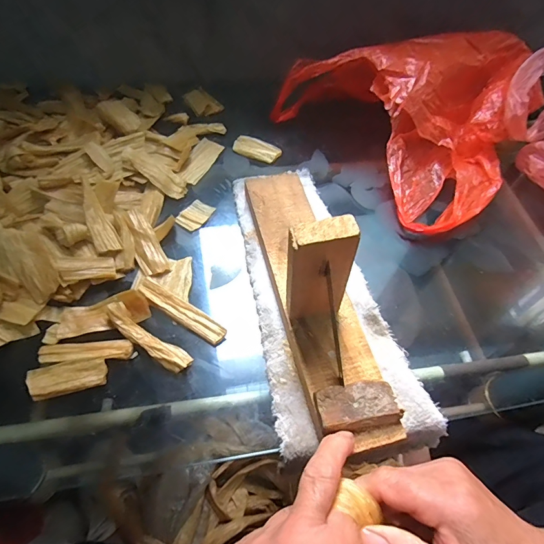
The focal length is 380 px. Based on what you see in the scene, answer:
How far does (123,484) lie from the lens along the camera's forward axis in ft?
1.826

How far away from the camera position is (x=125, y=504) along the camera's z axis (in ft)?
1.748

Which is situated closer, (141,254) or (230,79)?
(141,254)

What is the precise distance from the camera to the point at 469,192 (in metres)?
0.420

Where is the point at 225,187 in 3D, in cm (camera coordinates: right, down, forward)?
(-5.3, -9.6, 42.8)

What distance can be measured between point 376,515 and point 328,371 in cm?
9.6

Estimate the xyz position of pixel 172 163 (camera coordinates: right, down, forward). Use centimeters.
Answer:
(-11.6, -12.7, 43.7)

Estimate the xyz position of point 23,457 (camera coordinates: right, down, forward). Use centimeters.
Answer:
(-34.8, 26.0, 52.7)

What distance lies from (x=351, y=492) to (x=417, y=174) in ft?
1.186

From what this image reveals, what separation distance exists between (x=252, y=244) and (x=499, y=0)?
0.526 m

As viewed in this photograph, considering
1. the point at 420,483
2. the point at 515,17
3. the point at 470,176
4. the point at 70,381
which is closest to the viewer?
the point at 420,483

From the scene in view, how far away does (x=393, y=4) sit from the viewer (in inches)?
19.61

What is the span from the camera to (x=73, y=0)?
0.450 m

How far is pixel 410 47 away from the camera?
1.531 feet

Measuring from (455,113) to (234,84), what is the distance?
300 millimetres

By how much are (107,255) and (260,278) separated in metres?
0.145

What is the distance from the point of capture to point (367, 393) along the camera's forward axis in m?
0.269

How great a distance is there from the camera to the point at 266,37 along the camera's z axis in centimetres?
49.7

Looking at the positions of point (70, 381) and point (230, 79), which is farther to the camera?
point (230, 79)

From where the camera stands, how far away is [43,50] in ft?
1.589

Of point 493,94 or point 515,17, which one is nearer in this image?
point 493,94

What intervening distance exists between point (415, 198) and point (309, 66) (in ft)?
0.677

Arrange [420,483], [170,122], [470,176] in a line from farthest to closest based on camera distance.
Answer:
[170,122] → [470,176] → [420,483]
